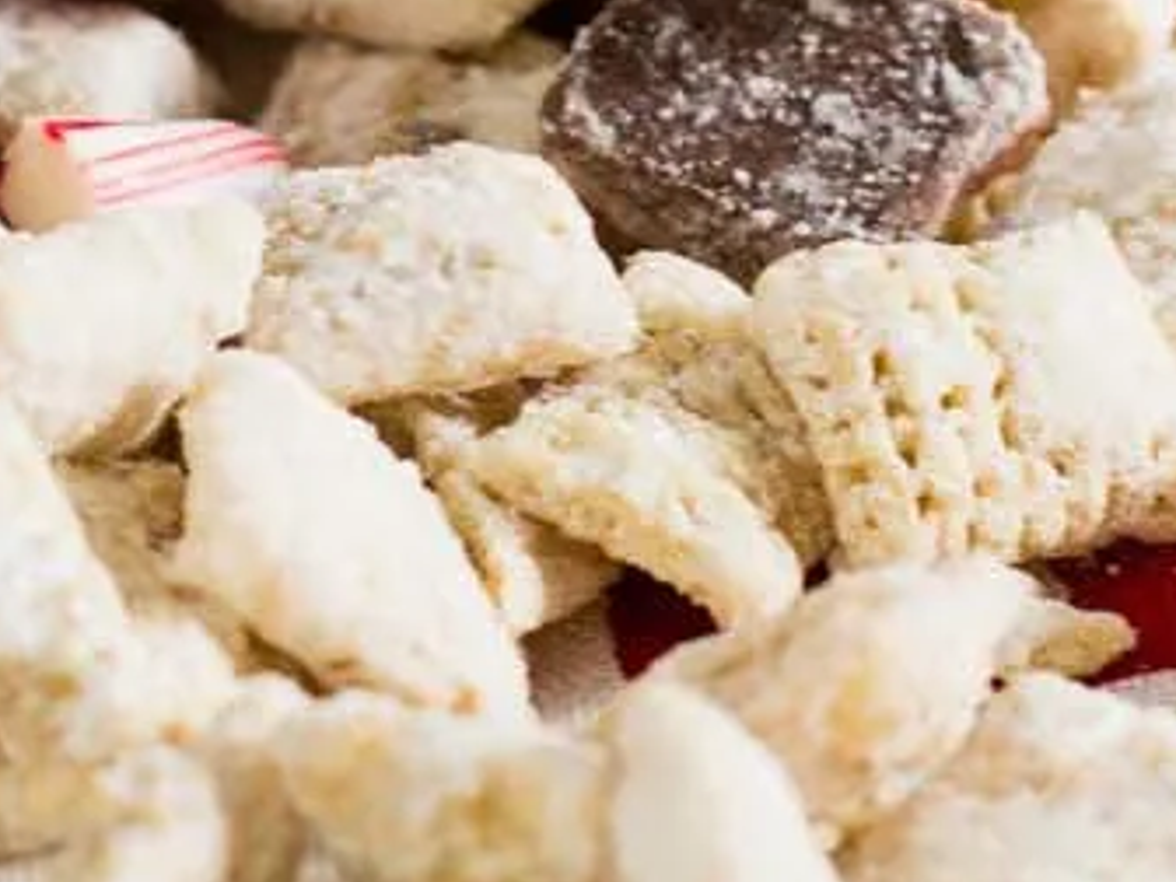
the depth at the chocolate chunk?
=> 360 mm, roughly.
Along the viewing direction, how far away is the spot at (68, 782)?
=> Roughly 332 mm.
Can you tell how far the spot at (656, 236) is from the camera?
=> It's 361 mm away.
